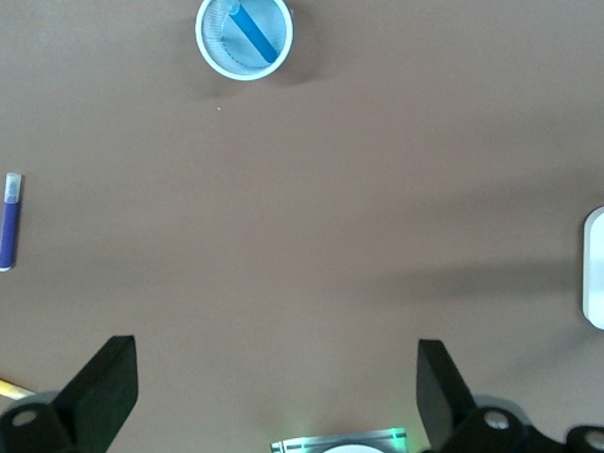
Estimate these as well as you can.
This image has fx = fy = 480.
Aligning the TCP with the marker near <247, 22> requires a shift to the left.
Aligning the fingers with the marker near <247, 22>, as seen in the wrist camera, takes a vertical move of 0.174 m up.
